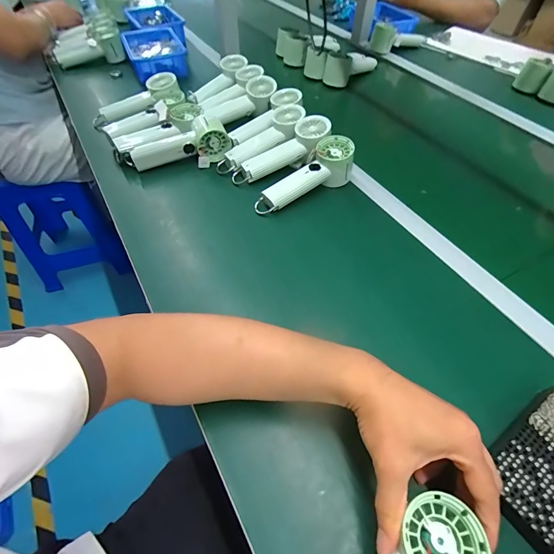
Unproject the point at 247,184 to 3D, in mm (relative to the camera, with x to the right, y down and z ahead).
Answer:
(-54, -168, 585)

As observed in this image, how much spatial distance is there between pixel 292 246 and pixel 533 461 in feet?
1.241

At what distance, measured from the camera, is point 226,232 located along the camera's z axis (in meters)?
0.521

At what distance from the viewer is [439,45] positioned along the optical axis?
101.7 centimetres

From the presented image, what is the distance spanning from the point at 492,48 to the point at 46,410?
1.429 meters

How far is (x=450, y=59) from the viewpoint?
0.966 m

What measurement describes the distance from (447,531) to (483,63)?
3.834ft

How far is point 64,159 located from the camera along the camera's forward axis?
38.66 inches

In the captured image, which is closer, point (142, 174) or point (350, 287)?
point (350, 287)

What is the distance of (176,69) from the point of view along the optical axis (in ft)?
2.689

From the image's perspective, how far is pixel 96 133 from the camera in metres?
0.679

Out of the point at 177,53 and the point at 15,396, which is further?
the point at 177,53

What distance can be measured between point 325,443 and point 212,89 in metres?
0.748

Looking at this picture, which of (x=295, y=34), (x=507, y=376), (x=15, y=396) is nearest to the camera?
(x=15, y=396)

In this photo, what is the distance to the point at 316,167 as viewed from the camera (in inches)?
21.68

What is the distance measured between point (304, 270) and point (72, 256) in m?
1.148

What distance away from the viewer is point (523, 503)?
294 mm

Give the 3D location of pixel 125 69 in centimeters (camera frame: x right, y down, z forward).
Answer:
(-40.7, -55.8, 87.0)

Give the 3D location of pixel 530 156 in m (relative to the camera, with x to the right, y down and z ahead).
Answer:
(0.775, -0.368, 0.992)

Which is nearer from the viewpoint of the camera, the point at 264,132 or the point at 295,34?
the point at 264,132

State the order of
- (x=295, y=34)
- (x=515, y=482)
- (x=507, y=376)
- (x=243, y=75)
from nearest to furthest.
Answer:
(x=515, y=482), (x=507, y=376), (x=243, y=75), (x=295, y=34)

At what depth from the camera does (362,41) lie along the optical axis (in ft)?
3.290

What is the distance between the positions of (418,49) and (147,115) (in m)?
0.846
